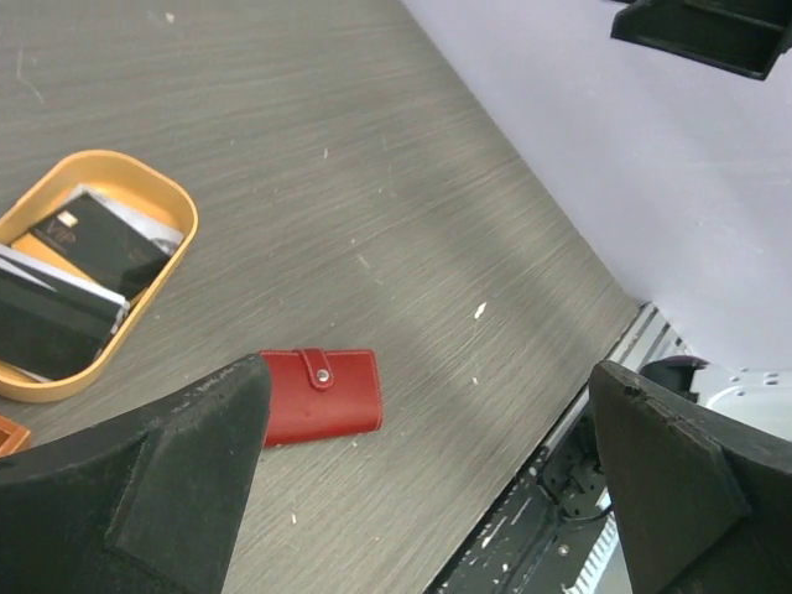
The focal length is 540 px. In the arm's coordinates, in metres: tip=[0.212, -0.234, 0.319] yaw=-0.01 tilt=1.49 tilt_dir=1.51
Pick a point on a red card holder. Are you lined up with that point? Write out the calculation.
Red card holder: at (326, 402)
Going straight down, the gripper lands at: (196, 541)
Error right in the image ≈ 0.068 m
Error up in the image ≈ 0.107 m
Image right, in the arm's axes = (cos(yaw), sin(yaw)) = (cos(-0.01), sin(-0.01)) = (1.000, -0.010)
Image up, in the arm's axes = (-sin(yaw), cos(yaw)) = (0.010, 1.000)
Move = error right × image right + error up × image up = 0.068 × (1.000, -0.010) + 0.107 × (0.010, 1.000) = (0.069, 0.106) m
New position = tip + move = (0.212, -0.234) + (0.069, 0.106) = (0.281, -0.128) m
Length of the move = √(0.069² + 0.106²) = 0.126 m
Lined up (within 0.02 m)? 0.126 ≥ 0.02, so no
